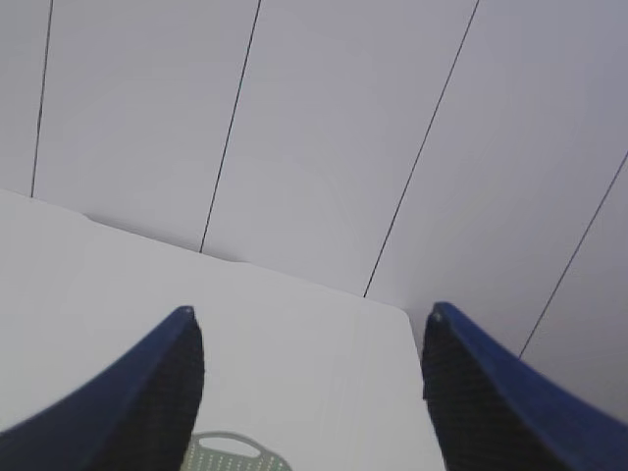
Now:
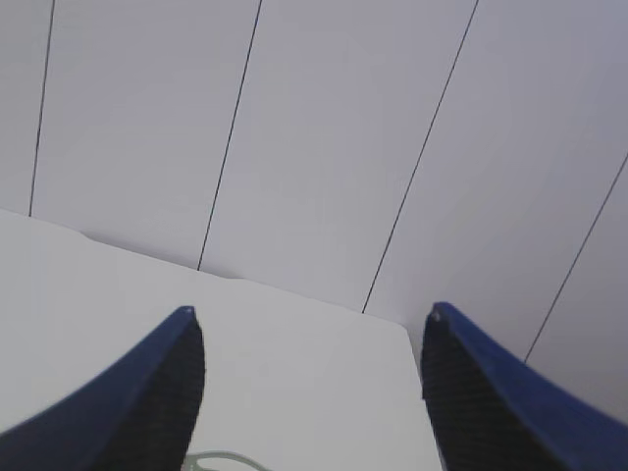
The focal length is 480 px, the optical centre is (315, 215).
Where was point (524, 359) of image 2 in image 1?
[521, 348]
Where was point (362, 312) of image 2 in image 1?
[363, 296]
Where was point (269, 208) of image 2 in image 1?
[271, 194]
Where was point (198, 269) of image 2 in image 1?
[200, 251]
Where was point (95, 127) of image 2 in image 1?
[98, 109]
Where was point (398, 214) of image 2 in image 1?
[400, 202]
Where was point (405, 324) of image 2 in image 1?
[407, 309]
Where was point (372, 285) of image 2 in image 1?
[372, 272]
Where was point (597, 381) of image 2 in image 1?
[593, 371]
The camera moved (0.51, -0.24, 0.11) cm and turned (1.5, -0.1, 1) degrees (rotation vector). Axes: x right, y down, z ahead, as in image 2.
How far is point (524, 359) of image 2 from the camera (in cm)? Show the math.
In image 1: (521, 348)
Lens distortion: small
Without the rotation = (521, 348) rotated by (-1.5, 0.1, -1) degrees = (526, 358)
Shift in x = 526 − 524 = 2 px, too small to triangulate
Estimated depth ≈ 112.6 cm
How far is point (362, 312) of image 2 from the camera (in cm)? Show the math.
In image 1: (363, 296)
Lens distortion: small
Without the rotation = (363, 296) rotated by (-1.5, 0.1, -1) degrees = (366, 308)
Shift in x = 366 − 362 = 4 px, too small to triangulate
Estimated depth ≈ 112.1 cm
